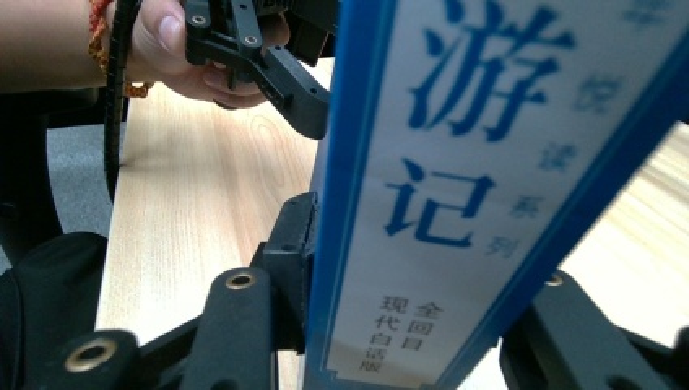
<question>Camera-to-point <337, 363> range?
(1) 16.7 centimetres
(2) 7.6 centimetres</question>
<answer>(2)</answer>
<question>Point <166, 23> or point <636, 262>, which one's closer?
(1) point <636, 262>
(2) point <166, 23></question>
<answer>(2)</answer>
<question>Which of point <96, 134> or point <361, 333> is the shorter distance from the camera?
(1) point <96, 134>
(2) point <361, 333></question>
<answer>(2)</answer>
